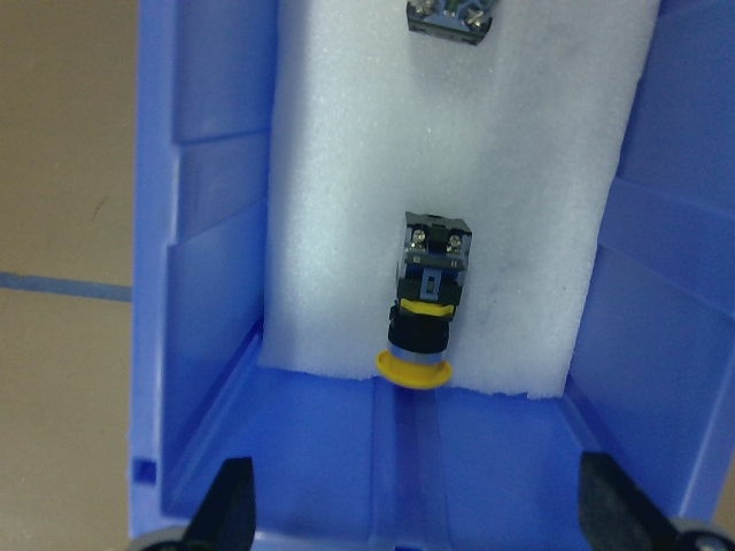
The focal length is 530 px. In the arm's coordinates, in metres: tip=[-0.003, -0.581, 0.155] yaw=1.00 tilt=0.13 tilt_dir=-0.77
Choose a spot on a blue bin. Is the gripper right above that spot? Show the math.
Blue bin: pixel (369, 464)
Spot straight below the gripper: (403, 354)
Error right in the picture ≈ -0.016 m
Error up in the picture ≈ -0.038 m
Picture right, in the arm's axes = (cos(yaw), sin(yaw)) = (cos(1.00), sin(1.00)) = (0.540, 0.841)
Picture up, in the arm's axes = (-sin(yaw), cos(yaw)) = (-0.841, 0.540)
Move = error right × picture right + error up × picture up = -0.016 × (0.540, 0.841) + (-0.038) × (-0.841, 0.540) = (0.023, -0.034) m
Target = tip + move = (-0.003, -0.581) + (0.023, -0.034) = (0.020, -0.615) m
Length of the move = √(0.023² + (-0.034)²) = 0.041 m
Lined up (within 0.02 m)? 0.041 ≥ 0.02, so no
